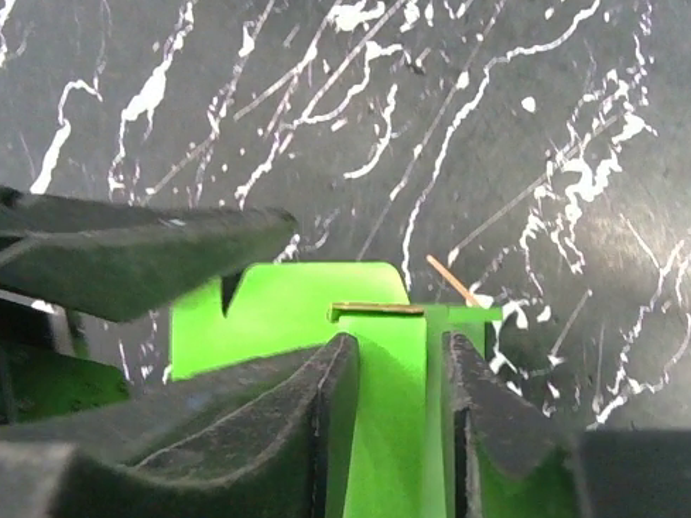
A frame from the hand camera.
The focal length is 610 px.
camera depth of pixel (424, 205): 22.9cm.
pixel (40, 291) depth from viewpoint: 19.2cm.
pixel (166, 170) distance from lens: 28.0cm.
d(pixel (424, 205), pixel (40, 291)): 12.8cm.
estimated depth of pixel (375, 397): 14.6cm.
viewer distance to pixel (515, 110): 21.7cm.
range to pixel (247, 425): 8.9cm.
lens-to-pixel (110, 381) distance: 21.9cm.
